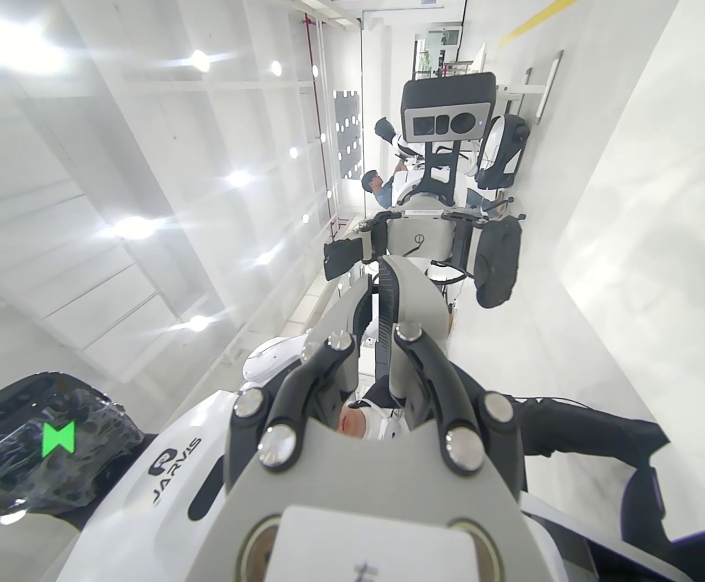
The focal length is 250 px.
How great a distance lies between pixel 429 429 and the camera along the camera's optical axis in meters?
0.063

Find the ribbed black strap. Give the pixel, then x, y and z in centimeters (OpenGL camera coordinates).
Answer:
[385,310], at (0.6, -1.7, -11.3)

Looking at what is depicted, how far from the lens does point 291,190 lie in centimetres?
527.8

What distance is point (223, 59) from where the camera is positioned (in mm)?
3671

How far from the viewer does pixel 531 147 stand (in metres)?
2.267

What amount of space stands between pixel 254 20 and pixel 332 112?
7.130ft

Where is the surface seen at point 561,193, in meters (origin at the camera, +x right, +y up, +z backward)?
(1.309, 0.550, -1.711)

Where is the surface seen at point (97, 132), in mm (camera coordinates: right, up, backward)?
(-3015, 1522, -2673)

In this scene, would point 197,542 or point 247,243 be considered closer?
point 197,542

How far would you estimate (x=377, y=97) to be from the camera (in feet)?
18.958

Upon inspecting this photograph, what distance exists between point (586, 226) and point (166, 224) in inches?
173.18

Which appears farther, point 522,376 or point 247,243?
point 247,243

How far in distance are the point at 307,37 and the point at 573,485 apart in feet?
25.092

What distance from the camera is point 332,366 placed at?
0.257 feet

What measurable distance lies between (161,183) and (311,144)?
3474 millimetres

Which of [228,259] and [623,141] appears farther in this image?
[228,259]

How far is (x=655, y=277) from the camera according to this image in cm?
25.5

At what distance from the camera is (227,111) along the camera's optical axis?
151.07 inches
